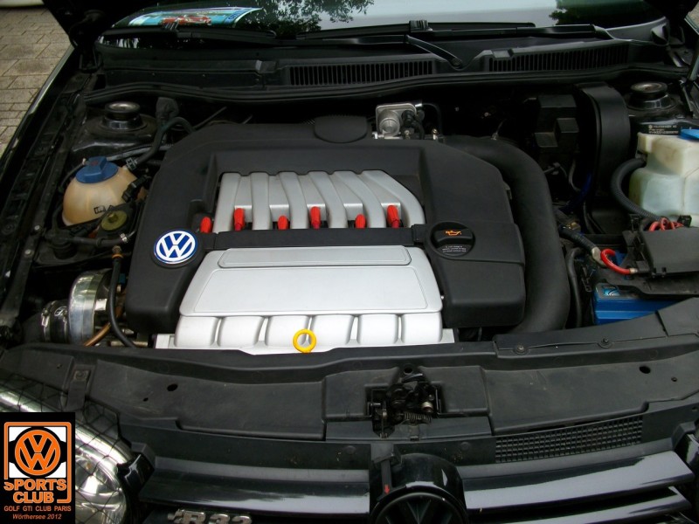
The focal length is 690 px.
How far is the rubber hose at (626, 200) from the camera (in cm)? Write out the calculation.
Edge pixels: (634, 157), (651, 220)
True span: about 11.9 cm
Span in the image = sqrt((651 - 634)^2 + (220 - 157)^2) = 65 px
Distance = focal length * true span / span in the image = 690 * 11.9 / 65 = 126.3 cm
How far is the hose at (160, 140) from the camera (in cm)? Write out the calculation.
Edge pixels: (126, 166), (190, 123)
True span: about 14.5 cm
Span in the image = sqrt((190 - 126)^2 + (166 - 123)^2) = 77 px
Distance = focal length * true span / span in the image = 690 * 14.5 / 77 = 129.9 cm
